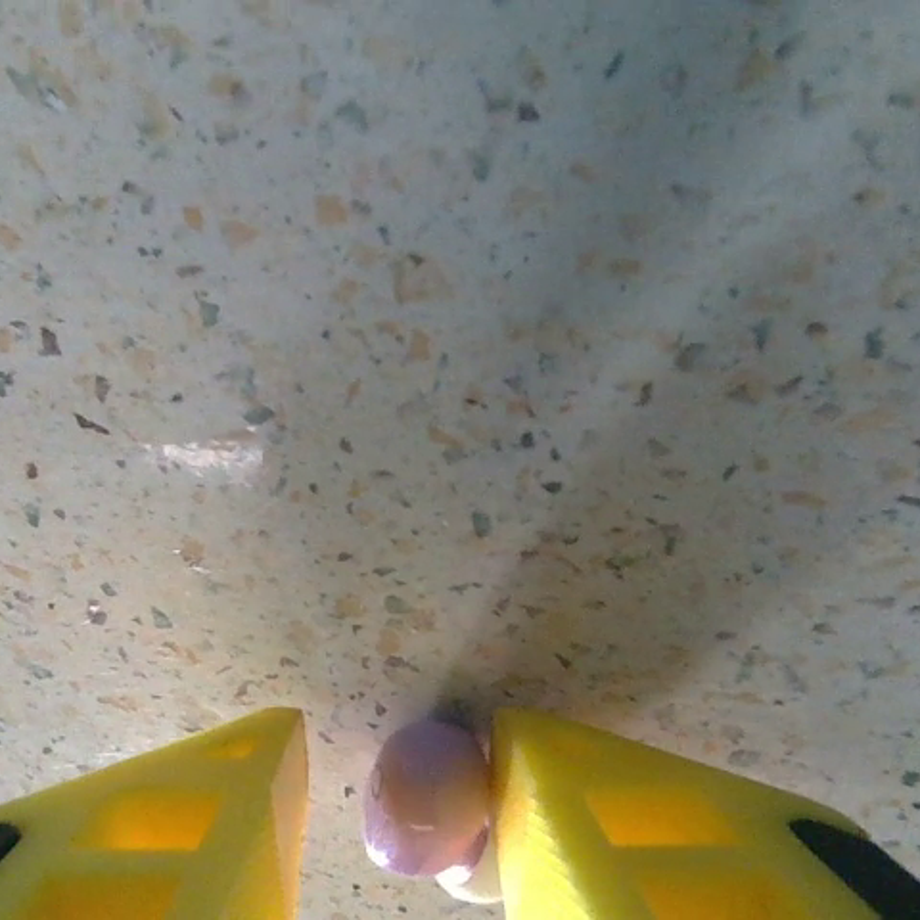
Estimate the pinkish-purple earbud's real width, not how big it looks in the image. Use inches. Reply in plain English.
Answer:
My estimate is 0.6 inches.
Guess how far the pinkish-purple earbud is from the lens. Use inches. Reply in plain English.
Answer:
About 3.4 inches.
